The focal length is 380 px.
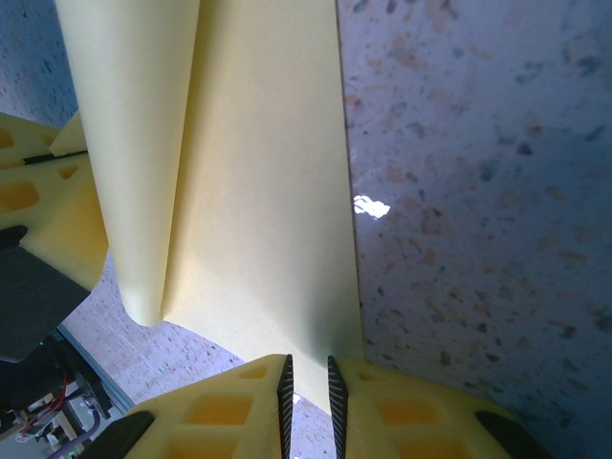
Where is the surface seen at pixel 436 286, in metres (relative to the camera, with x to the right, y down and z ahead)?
(0.022, 0.009, 0.063)

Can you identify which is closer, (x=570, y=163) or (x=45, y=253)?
(x=570, y=163)

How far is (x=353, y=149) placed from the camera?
62 millimetres

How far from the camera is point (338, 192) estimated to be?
68 mm

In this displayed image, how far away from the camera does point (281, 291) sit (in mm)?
94

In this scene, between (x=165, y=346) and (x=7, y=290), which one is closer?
(x=7, y=290)

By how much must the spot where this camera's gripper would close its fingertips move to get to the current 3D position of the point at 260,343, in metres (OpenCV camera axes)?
(-0.016, -0.001, 0.021)

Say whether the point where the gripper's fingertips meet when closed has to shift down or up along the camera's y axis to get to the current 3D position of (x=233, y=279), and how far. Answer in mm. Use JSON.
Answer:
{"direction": "up", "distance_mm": 21}

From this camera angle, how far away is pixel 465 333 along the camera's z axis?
63mm

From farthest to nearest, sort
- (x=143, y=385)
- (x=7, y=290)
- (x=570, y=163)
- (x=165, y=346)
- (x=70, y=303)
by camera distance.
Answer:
1. (x=143, y=385)
2. (x=165, y=346)
3. (x=70, y=303)
4. (x=7, y=290)
5. (x=570, y=163)

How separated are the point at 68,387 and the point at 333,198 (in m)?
0.479

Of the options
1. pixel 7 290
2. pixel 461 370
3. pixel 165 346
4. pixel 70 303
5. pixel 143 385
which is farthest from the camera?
pixel 143 385

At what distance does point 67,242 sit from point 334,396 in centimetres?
8.0

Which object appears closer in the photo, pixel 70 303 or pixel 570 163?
pixel 570 163

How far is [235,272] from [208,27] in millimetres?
60

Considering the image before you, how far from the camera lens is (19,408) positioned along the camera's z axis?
38.7 cm

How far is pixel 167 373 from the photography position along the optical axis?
19.7 centimetres

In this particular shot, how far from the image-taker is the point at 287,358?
86 millimetres

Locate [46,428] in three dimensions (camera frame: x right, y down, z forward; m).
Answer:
(-0.296, 0.222, 0.420)

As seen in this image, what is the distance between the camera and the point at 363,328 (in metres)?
0.080

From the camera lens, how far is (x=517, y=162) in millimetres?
47

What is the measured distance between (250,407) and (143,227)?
57 millimetres

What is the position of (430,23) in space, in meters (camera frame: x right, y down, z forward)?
(0.016, -0.026, 0.047)

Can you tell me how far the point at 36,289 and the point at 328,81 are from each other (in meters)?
0.096

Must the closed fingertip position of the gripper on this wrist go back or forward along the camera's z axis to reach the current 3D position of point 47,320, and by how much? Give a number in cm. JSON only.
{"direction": "forward", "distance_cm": 2.0}

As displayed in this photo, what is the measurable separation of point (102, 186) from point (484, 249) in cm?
8.5

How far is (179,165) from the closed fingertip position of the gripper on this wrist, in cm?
6.4
